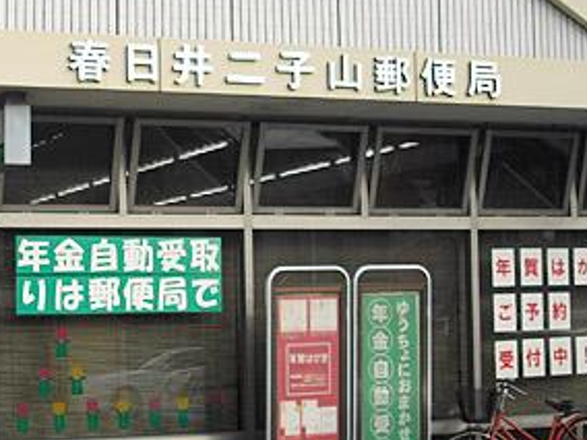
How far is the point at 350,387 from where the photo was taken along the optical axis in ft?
37.4

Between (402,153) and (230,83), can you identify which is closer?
(230,83)

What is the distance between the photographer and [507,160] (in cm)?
1297

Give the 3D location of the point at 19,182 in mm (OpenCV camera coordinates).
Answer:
(-2147, -290, 10970)

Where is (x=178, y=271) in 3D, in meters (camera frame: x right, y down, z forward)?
(-0.93, 0.42, 11.49)

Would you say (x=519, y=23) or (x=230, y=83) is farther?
(x=519, y=23)

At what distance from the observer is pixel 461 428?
41.0 feet

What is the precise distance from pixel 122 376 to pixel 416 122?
339 centimetres

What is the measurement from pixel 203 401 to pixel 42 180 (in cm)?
228

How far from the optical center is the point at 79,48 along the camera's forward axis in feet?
33.0

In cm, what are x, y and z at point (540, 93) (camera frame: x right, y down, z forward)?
(201, -104, 1177)

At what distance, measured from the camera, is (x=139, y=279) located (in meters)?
11.3

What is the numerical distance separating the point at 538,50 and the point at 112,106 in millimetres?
3970

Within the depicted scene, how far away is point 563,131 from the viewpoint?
13.1m

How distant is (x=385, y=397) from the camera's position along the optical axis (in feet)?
38.5

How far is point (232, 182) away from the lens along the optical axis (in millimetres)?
11785

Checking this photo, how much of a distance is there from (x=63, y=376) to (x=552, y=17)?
5.35m

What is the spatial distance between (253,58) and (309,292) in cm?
196

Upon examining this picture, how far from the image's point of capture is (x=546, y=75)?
1179 centimetres

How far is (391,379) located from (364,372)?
0.88 ft
